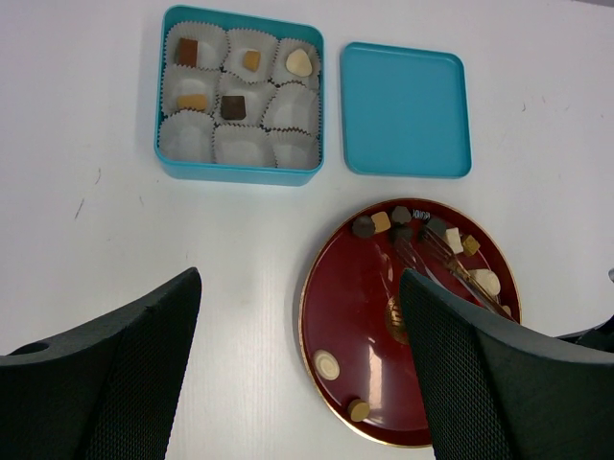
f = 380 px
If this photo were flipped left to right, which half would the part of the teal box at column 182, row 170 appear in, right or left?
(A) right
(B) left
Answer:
A
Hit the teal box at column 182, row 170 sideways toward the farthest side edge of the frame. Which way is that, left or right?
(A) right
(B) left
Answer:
A
